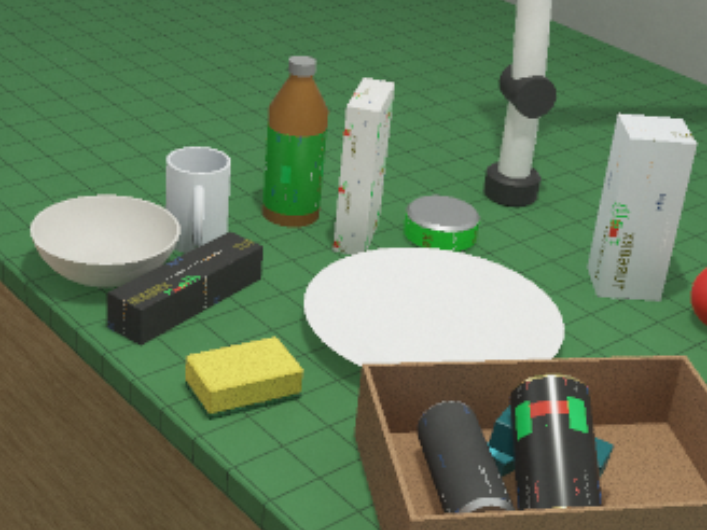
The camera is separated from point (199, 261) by 1.29 metres.
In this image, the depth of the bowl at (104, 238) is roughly 1.38 metres.
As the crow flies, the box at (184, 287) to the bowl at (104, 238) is 0.17 metres.
